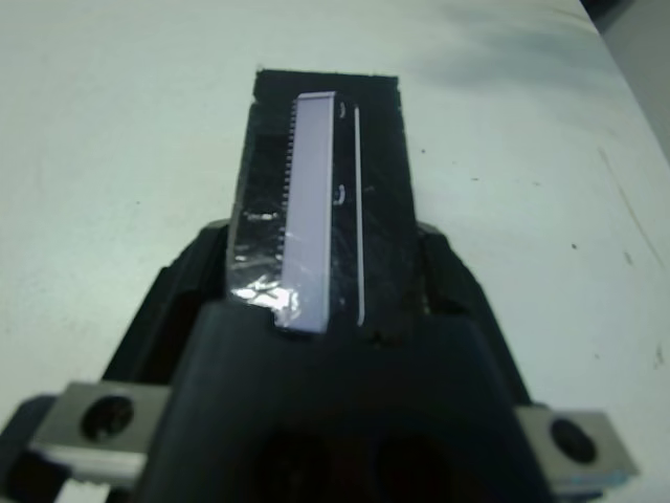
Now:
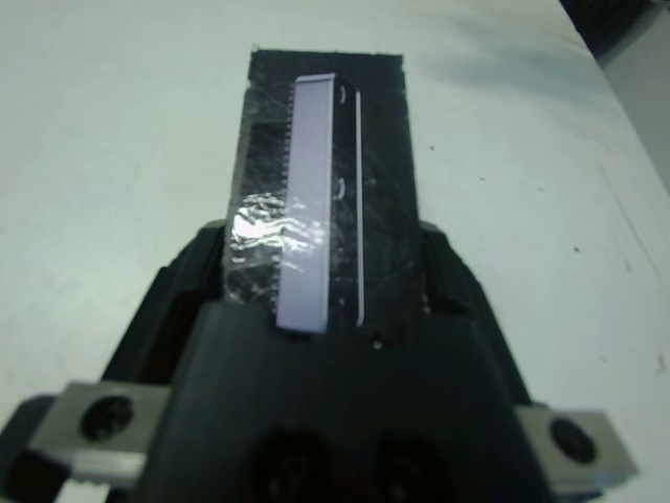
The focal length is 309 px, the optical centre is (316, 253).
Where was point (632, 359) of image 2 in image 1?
[630, 353]
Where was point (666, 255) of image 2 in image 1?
[669, 244]
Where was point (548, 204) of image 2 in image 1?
[545, 200]
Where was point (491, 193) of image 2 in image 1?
[487, 193]
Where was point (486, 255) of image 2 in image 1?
[481, 256]
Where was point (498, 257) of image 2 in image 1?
[494, 258]
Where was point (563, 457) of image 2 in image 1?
on the gripper
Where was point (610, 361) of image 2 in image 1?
[607, 355]
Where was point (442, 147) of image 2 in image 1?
[437, 148]
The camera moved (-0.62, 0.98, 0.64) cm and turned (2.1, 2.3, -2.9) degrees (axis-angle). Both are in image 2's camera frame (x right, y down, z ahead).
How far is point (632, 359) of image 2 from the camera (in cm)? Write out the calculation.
In image 1: (630, 353)
Lens distortion: too large to triangulate
Depth by eye ≈ 12.8 cm
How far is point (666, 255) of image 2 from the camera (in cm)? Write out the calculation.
In image 1: (669, 244)
Lens distortion: too large to triangulate
Depth by eye ≈ 16.4 cm
